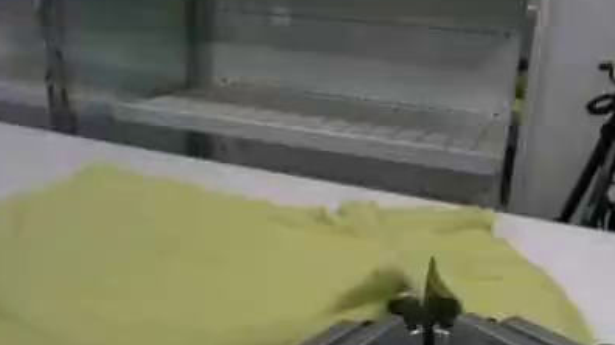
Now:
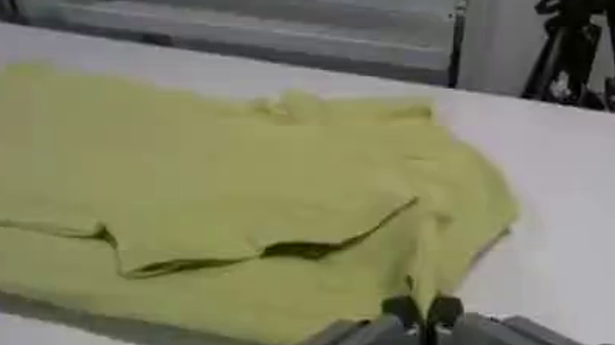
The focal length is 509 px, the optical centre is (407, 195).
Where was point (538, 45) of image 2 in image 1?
[589, 144]
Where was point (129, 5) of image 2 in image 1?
[176, 102]
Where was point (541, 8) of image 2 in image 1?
[592, 108]
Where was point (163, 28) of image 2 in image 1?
[207, 126]
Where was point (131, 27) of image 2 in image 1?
[175, 124]
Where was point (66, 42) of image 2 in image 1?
[105, 153]
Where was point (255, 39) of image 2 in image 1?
[298, 139]
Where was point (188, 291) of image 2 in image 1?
out of view
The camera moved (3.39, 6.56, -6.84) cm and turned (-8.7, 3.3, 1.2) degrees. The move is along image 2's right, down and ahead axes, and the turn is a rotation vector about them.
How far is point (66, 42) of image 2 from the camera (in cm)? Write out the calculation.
Match in image 1: (105, 153)
Lens distortion: too large to triangulate
Estimated depth ≈ 68.6 cm
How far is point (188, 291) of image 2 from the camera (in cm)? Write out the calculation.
Match in image 1: out of view, so can't triangulate
Estimated depth ≈ 26.7 cm
